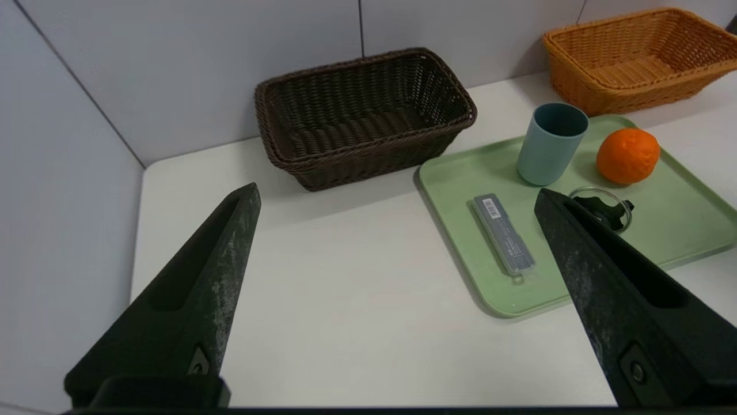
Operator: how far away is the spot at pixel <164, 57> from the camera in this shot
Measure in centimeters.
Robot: 51.4cm
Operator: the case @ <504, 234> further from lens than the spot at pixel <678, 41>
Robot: nope
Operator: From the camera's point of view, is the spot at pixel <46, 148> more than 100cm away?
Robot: nope
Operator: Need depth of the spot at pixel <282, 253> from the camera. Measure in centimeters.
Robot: 50.9cm
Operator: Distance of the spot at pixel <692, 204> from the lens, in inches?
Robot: 20.2in
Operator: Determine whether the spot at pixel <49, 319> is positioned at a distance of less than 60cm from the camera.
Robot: yep
